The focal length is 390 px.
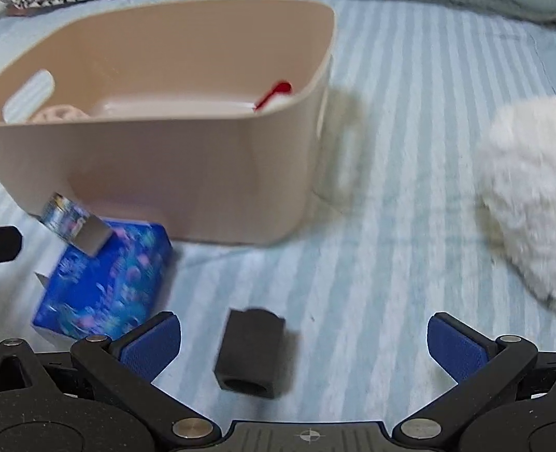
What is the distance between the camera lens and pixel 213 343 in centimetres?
23.0

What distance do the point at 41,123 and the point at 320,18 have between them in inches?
9.19

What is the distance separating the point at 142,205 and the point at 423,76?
33.6 centimetres

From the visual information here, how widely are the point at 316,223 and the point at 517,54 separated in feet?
1.413

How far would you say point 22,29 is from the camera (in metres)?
0.664

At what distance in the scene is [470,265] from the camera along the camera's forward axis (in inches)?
9.62

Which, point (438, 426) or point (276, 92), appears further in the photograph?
point (276, 92)

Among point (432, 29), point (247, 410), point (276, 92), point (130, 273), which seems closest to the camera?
point (247, 410)

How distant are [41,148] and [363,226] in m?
0.230

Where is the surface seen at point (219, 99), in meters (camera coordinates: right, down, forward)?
(-0.063, -0.132, 0.387)

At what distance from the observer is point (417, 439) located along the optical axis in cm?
5.4

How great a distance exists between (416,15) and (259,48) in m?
0.329

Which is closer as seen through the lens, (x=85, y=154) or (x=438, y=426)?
(x=438, y=426)

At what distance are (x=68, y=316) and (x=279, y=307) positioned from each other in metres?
0.134

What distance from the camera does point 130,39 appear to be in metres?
0.359

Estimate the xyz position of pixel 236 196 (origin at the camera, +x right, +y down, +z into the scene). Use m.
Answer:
(-0.025, -0.018, 0.228)

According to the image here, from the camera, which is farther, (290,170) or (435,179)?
(435,179)

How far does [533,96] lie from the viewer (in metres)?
0.377

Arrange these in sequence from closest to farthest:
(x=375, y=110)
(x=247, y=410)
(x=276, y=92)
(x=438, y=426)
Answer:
(x=438, y=426)
(x=247, y=410)
(x=276, y=92)
(x=375, y=110)

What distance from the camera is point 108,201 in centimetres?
25.0

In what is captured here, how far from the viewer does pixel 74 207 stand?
0.745ft

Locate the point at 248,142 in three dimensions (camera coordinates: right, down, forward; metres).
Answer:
(-0.015, -0.042, 0.193)

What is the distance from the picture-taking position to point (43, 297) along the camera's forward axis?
21.6cm
